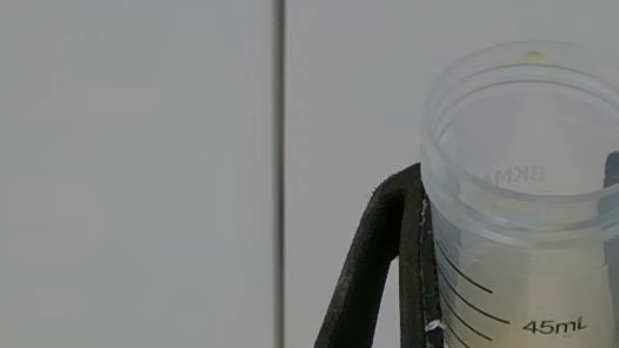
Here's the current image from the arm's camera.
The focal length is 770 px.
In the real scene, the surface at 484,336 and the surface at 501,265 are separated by 0.6 inches, point to point.
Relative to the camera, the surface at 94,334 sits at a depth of 15.9 inches.
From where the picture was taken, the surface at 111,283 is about 15.2 inches away.
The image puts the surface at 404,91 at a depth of 12.0 inches.
